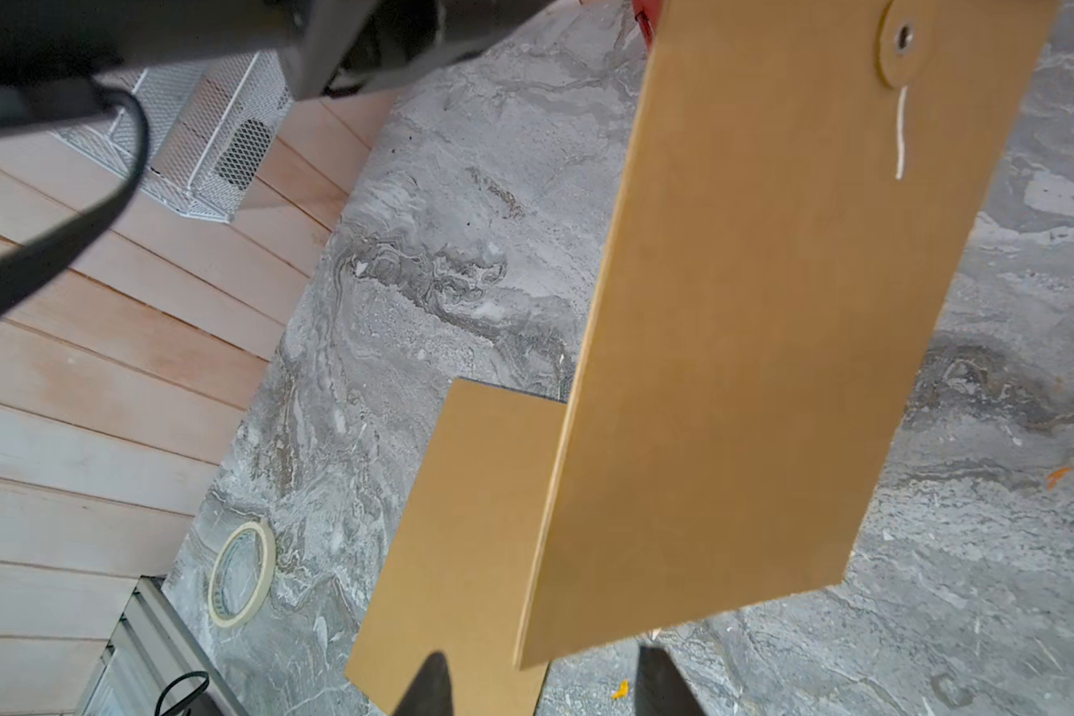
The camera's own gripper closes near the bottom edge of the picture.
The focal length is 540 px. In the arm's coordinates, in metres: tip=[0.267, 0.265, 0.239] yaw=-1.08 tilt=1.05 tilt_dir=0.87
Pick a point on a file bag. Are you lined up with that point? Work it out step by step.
File bag: pixel (771, 299)
Going straight down, the gripper lands at: (802, 680)
Error right in the picture ≈ 0.044 m, ignoring height (the point only appears left of the landing spot because of the viewpoint)
Error up in the picture ≈ 0.078 m
Picture right, in the arm's axes = (cos(yaw), sin(yaw)) = (cos(-1.08), sin(-1.08)) = (0.471, -0.882)
Picture up, in the arm's axes = (-sin(yaw), cos(yaw)) = (0.882, 0.471)
Move = error right · picture right + error up · picture up = 0.044 · (0.471, -0.882) + 0.078 · (0.882, 0.471) = (0.090, -0.002) m
New position = tip + move = (0.267, 0.265) + (0.090, -0.002) = (0.357, 0.263) m
Length of the move = √(0.090² + (-0.002)²) = 0.090 m
Lined up (within 0.02 m)? 0.090 ≥ 0.02, so no
